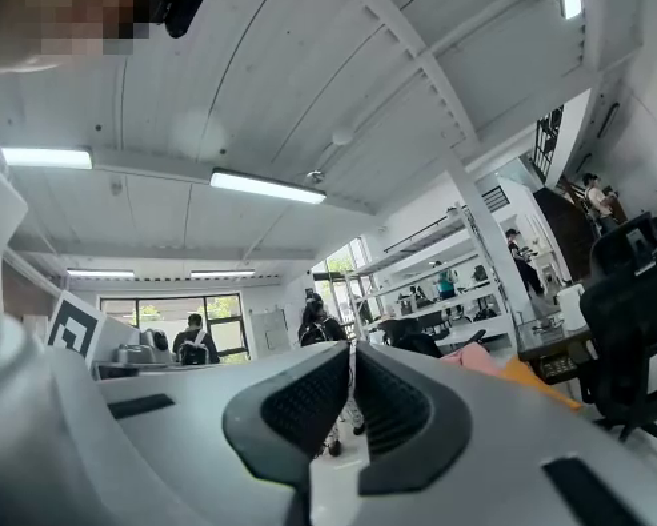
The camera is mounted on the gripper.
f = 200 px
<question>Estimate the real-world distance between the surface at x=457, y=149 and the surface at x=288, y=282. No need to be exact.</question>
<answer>~4.9 metres</answer>
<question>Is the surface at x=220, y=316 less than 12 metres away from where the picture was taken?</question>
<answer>yes</answer>
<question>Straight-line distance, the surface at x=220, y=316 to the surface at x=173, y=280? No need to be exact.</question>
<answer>~1.5 metres</answer>
